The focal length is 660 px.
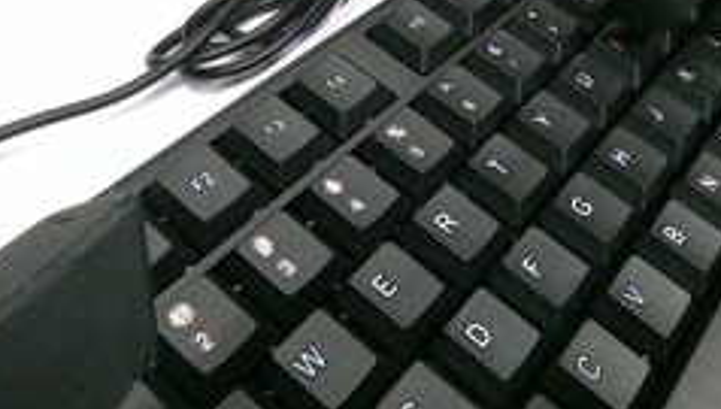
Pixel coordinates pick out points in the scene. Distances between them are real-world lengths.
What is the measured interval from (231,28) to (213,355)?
0.321ft

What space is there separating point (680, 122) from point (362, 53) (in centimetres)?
7.9

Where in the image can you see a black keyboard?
(483, 249)

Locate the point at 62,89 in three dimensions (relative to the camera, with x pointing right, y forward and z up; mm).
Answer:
(-74, 169, 29)

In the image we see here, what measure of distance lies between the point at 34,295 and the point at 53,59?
5.00 inches

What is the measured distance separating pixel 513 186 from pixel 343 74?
4.6 centimetres

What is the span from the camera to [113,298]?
0.079m

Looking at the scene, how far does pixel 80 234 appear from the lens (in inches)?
2.96

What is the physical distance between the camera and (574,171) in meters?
0.149

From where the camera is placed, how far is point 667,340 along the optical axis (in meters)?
0.124

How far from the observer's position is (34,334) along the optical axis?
6.6 cm

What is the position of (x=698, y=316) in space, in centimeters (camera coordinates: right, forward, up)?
(7.0, 13.3, -2.3)

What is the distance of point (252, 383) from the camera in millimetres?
115

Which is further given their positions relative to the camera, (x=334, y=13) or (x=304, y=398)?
(x=334, y=13)

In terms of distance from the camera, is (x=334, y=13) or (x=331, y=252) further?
(x=334, y=13)

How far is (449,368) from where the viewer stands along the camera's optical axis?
11.9 centimetres

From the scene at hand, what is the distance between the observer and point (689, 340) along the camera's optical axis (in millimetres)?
128

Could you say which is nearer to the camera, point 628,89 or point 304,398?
point 304,398
